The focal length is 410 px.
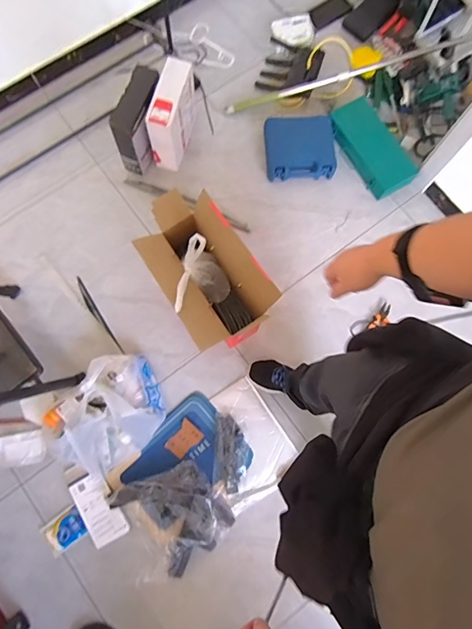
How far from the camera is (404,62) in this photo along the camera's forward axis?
1.521 meters

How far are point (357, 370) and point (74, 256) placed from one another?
1.102m

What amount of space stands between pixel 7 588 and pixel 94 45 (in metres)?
1.842

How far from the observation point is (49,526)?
4.036ft

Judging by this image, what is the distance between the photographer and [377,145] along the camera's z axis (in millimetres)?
1439

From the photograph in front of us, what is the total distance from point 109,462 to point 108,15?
5.058 feet

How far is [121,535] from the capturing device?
3.951 feet

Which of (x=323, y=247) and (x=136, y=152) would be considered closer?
(x=136, y=152)

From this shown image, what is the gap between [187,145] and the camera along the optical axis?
148.5 centimetres

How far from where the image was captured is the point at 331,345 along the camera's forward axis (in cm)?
138.3

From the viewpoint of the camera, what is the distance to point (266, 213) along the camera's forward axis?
1.473 m

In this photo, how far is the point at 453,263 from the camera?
0.402 m

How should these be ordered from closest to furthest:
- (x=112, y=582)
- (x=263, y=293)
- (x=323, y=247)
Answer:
(x=263, y=293)
(x=112, y=582)
(x=323, y=247)

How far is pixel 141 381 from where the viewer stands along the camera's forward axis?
128.1 centimetres

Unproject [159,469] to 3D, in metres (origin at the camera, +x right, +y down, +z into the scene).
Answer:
(-0.232, 0.469, 1.236)

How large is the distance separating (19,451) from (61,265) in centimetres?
61.4

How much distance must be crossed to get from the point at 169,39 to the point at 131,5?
157mm

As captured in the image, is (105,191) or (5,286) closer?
(5,286)

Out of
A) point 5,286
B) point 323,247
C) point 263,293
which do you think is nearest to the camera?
point 263,293

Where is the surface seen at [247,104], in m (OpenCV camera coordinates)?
(0.044, -0.797, 1.550)

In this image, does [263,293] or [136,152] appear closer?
[263,293]

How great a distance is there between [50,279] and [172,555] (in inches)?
37.21

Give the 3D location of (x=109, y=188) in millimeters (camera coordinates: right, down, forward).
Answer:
(-459, -457, 1480)
